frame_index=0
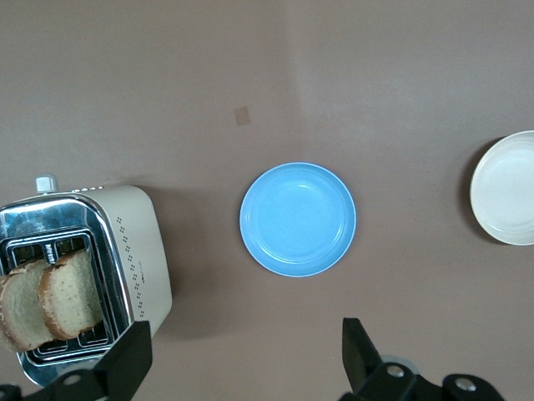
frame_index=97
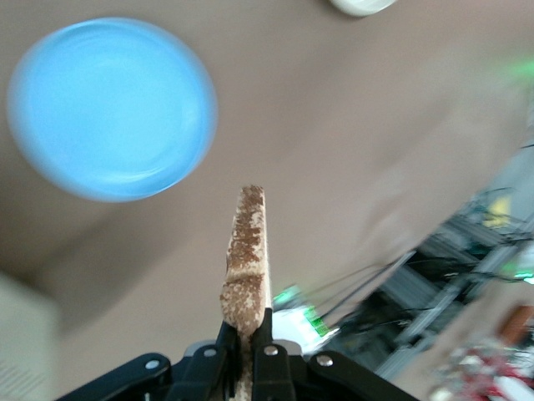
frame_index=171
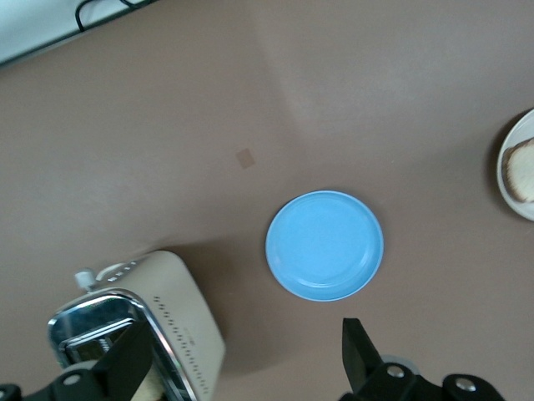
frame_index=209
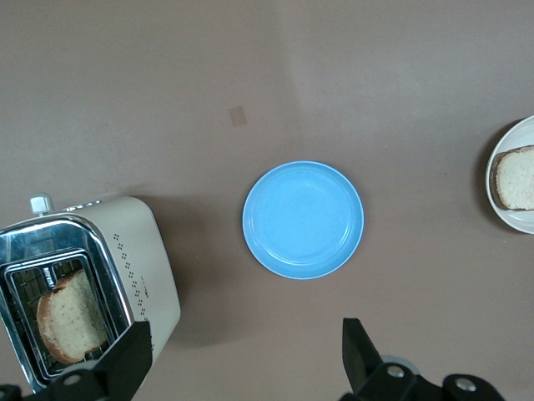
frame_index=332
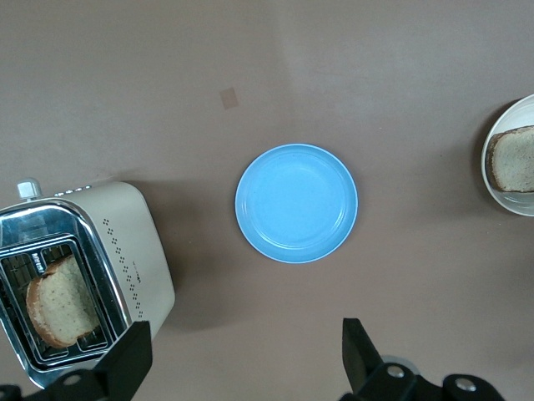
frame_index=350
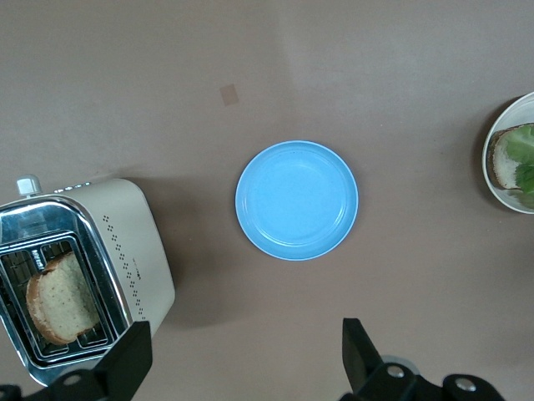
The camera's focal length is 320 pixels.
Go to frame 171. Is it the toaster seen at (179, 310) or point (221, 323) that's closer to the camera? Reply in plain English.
The toaster seen at (179, 310) sits closer.

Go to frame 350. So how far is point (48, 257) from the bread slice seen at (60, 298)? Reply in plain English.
Close to 0.05 metres.

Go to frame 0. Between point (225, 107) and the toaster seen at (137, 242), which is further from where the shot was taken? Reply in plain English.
Point (225, 107), by depth.

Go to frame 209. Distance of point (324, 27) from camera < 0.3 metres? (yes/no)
no

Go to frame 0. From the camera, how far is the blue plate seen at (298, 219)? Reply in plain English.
Somewhere near 0.57 metres.

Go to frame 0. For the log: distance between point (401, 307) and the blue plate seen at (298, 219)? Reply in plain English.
approx 0.26 metres

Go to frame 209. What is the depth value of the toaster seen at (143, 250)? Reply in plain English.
About 0.47 metres.

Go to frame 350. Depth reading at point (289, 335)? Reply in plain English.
About 0.60 metres from the camera.

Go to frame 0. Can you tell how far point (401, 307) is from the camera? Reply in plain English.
Maybe 0.60 metres.

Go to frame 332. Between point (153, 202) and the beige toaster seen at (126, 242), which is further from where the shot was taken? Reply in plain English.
Farther: point (153, 202)

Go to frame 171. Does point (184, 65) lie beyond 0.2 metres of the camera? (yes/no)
yes

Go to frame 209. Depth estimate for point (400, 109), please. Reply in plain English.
0.52 metres, roughly.

